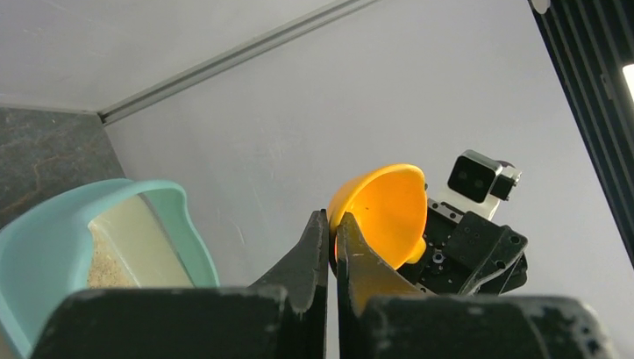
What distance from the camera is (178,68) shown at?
0.809 metres

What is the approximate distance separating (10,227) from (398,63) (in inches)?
27.20

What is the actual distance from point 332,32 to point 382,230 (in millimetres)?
699

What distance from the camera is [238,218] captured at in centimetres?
87.9

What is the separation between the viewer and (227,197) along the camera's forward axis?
0.875 metres

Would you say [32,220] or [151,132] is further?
[151,132]

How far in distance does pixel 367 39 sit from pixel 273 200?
40.6 centimetres

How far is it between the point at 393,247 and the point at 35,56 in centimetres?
60.6

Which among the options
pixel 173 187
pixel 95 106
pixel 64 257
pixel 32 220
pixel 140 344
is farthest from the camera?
pixel 95 106

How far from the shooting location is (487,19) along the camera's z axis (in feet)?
2.472

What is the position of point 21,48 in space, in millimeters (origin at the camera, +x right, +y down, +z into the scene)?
(-394, -175, 520)

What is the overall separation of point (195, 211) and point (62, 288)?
0.469 metres

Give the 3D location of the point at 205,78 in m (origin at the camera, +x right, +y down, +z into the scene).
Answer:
(-0.244, -0.223, 0.842)

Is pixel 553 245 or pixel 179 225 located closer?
pixel 179 225

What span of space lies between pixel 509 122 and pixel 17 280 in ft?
2.752

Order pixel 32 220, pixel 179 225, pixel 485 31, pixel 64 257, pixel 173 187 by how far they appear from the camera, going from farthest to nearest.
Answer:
pixel 485 31 > pixel 179 225 > pixel 173 187 > pixel 32 220 > pixel 64 257

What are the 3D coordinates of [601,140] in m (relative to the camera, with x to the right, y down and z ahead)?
(1.929, -0.262, 2.439)

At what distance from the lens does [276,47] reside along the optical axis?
2.679 feet

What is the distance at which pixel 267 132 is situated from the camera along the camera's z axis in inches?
33.24

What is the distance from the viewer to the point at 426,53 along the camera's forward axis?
77.8cm

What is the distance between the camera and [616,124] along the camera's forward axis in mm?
2222

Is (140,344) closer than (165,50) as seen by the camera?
Yes

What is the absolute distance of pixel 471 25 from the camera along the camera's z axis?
759 millimetres
